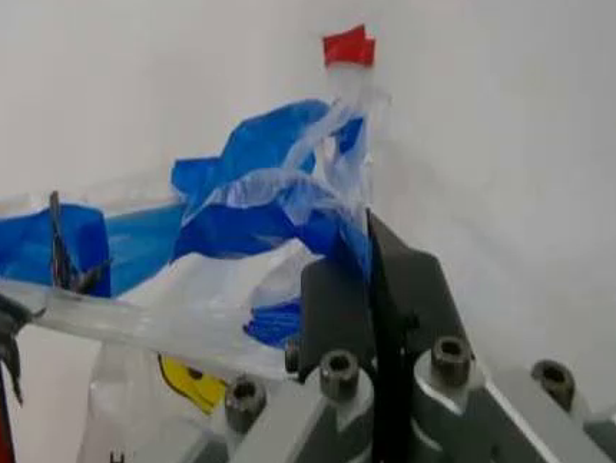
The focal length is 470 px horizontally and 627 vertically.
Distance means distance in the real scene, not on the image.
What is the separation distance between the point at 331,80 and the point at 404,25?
88 millimetres

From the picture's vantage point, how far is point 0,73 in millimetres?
785

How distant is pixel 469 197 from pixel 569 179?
0.086 metres

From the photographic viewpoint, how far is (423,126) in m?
0.462

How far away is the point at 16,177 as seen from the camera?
2.613 ft

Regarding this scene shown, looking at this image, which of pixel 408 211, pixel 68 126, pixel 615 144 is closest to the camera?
pixel 615 144

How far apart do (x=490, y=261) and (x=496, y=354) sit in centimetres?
6.8

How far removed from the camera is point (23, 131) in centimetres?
77.1

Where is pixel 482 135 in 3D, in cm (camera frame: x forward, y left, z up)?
(43.5, -16.4, 6.8)

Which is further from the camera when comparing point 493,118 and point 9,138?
point 9,138

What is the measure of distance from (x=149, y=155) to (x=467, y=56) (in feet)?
1.399

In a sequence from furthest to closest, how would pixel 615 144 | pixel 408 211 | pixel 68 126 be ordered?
pixel 68 126
pixel 408 211
pixel 615 144

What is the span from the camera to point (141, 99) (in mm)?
641

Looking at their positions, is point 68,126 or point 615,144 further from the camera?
point 68,126

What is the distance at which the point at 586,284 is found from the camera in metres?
0.402

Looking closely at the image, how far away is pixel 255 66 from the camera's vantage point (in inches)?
21.66

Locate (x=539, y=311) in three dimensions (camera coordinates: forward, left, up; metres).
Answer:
(0.422, -0.213, -0.055)

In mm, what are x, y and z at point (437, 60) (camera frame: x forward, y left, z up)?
(450, -126, 124)

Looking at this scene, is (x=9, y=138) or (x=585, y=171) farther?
(x=9, y=138)

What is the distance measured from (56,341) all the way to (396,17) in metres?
0.680

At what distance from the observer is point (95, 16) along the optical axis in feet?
2.171

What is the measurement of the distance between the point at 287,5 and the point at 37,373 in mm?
681

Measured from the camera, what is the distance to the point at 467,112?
0.440 metres
